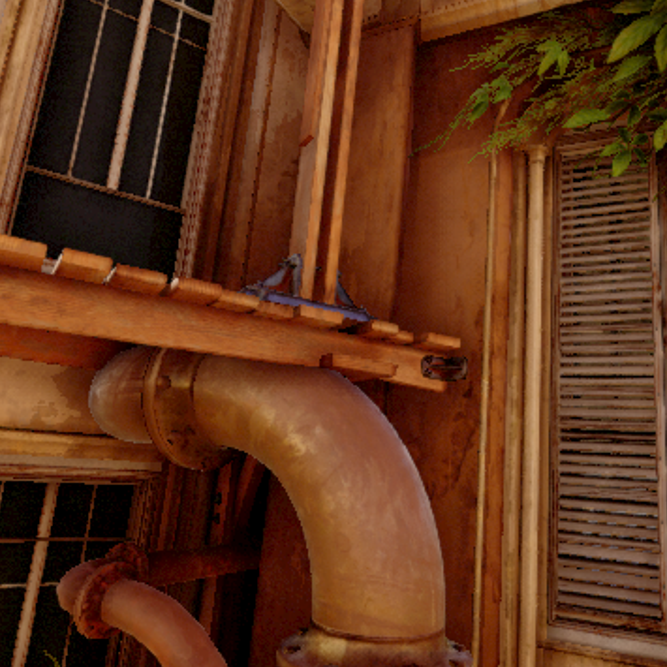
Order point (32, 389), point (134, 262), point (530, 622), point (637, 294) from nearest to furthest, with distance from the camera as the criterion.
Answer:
point (530, 622) → point (637, 294) → point (32, 389) → point (134, 262)

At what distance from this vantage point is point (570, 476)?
2997mm

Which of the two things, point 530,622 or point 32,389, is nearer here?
point 530,622

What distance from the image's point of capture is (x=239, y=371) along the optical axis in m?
2.69

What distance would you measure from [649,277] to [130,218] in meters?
3.39

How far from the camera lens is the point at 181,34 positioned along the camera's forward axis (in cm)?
474

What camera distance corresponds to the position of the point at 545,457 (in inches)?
120

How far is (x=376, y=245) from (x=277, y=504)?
1.51 metres

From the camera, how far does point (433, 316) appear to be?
3300mm

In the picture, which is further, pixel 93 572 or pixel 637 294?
pixel 637 294

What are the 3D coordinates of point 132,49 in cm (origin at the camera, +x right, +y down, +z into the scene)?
(-142, -206, 455)

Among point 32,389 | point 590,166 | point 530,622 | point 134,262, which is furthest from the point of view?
point 134,262

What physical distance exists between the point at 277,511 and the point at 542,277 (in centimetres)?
194

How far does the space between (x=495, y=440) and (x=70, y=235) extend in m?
3.04

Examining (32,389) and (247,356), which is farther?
(32,389)

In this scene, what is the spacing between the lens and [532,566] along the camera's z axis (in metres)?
2.86

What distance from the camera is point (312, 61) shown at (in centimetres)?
301

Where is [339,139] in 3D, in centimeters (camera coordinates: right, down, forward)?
(4, -93, 290)

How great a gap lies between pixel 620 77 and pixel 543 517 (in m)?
2.32

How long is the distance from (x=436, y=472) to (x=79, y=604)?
5.45 feet

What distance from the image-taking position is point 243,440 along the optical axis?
2665 mm

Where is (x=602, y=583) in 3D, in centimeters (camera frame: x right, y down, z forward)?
(139, 128, 294)

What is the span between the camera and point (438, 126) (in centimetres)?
356
